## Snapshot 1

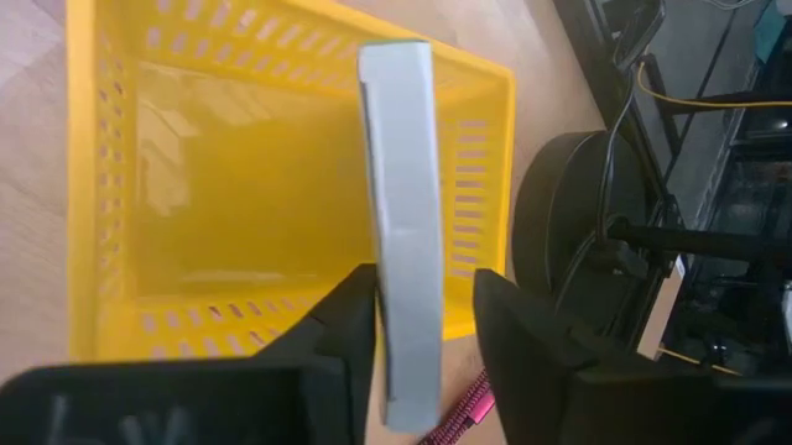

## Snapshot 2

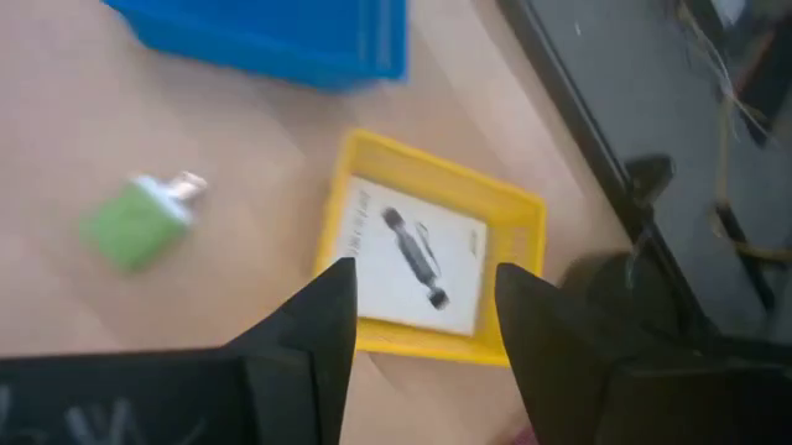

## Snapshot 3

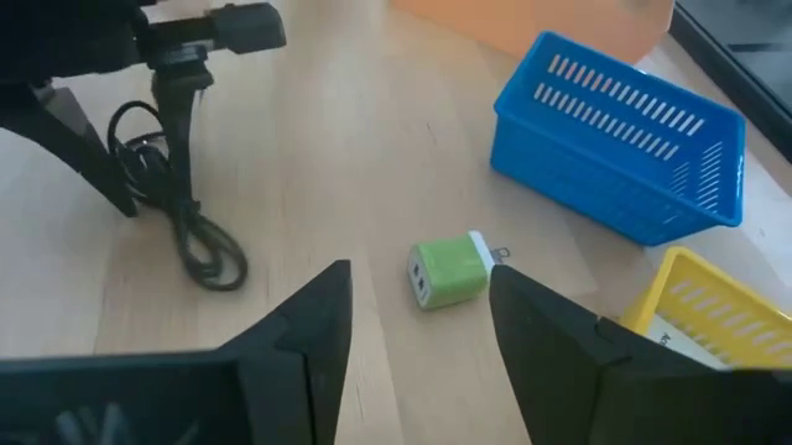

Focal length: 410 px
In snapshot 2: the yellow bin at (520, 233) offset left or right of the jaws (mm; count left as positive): -78
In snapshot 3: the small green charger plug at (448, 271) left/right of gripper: right
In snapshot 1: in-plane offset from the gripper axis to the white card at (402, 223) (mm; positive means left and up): [9, 26]
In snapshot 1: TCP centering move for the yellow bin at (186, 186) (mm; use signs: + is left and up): [89, 15]
